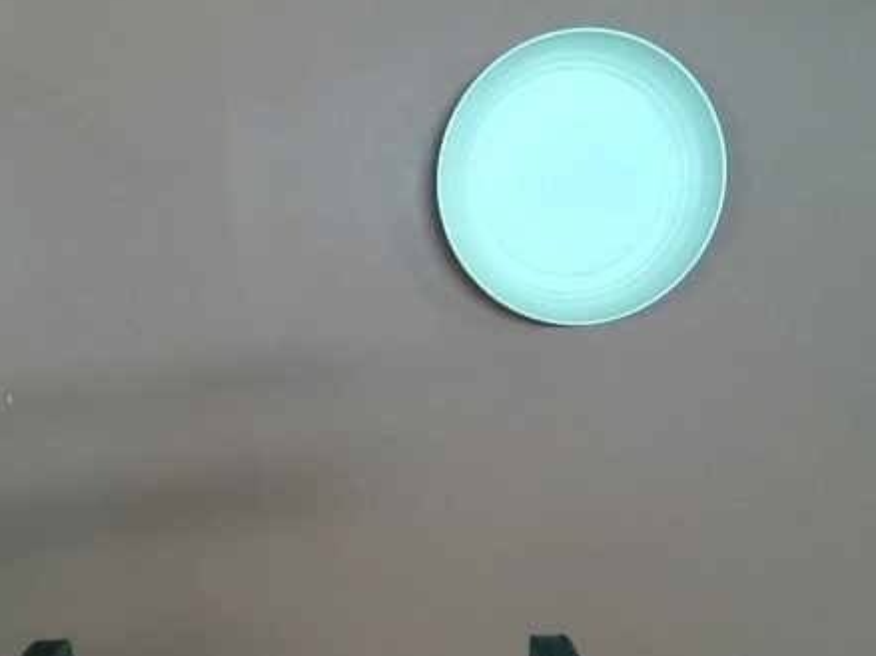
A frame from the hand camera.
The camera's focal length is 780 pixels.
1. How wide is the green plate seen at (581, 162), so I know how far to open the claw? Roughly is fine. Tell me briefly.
Looks like 226 mm.
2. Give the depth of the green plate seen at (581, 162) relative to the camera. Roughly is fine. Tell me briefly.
I'd estimate 615 mm.
